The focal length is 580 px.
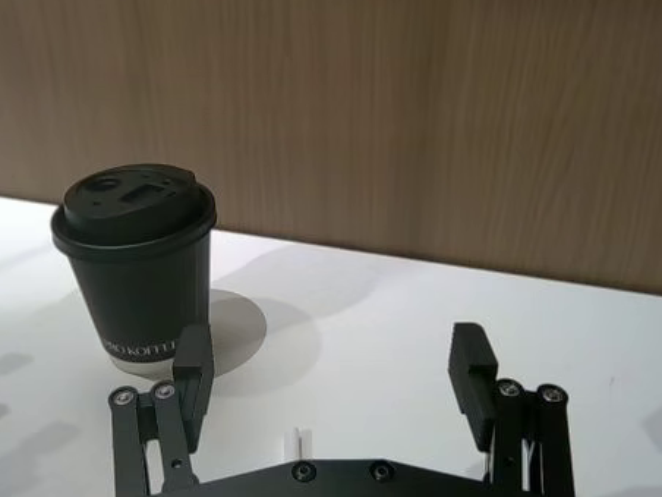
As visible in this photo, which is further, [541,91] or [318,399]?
[541,91]

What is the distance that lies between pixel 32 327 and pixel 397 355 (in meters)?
0.243

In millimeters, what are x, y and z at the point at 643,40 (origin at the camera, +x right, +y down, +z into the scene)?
(183, -122, 341)

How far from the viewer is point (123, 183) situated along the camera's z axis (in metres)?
0.317

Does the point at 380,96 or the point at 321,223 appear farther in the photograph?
the point at 321,223

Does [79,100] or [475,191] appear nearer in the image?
[475,191]

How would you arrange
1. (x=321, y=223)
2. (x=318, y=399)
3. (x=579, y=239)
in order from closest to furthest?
(x=318, y=399)
(x=579, y=239)
(x=321, y=223)

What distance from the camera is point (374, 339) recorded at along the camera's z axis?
37.4cm

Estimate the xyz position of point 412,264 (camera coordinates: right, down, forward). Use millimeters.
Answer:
(62, 12, 450)

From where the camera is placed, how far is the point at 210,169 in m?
0.470

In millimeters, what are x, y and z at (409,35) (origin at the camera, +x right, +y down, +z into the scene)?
(51, -140, 375)

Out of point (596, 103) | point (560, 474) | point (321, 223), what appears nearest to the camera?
point (560, 474)

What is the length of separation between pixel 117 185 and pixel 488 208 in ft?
0.840

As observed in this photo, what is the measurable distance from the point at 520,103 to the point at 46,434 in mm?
345

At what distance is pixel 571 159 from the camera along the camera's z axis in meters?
0.388

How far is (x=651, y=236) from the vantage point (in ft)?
1.315

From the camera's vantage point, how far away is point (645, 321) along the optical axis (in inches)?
15.57

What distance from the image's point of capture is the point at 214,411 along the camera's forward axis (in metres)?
0.318

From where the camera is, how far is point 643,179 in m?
0.382

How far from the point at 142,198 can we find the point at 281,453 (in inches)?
5.91

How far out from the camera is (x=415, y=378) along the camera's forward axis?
345mm

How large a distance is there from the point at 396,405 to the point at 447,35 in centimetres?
23.1

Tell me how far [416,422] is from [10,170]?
0.451m
